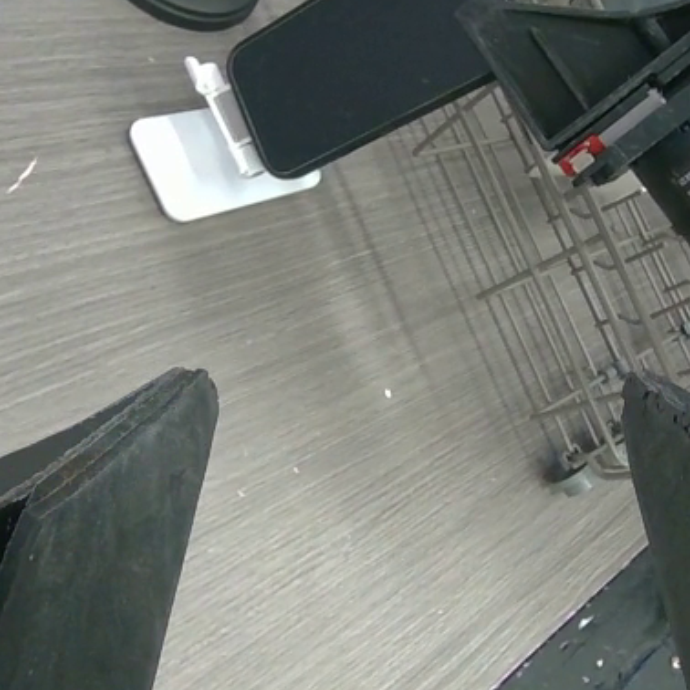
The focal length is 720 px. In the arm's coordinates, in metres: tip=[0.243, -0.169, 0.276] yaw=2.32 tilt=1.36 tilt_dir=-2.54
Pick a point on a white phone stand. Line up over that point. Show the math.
White phone stand: pixel (203, 154)
Spot straight below the gripper: (118, 522)
Offset right in the image ~ 0.010 m
Offset up in the image ~ 0.212 m
Image right, in the arm's axes = (cos(yaw), sin(yaw)) = (cos(2.32), sin(2.32)) = (-0.681, 0.732)
Image up, in the arm's axes = (-sin(yaw), cos(yaw)) = (-0.732, -0.681)
Move = offset right * image right + offset up * image up = 0.010 * (-0.681, 0.732) + 0.212 * (-0.732, -0.681) = (-0.162, -0.137) m
Goal = tip + move = (0.243, -0.169) + (-0.162, -0.137) = (0.081, -0.306) m
Distance to move = sqrt((-0.162)**2 + (-0.137)**2) = 0.212 m
Lined up to begin with (within 0.02 m)? 0.212 >= 0.02, so no
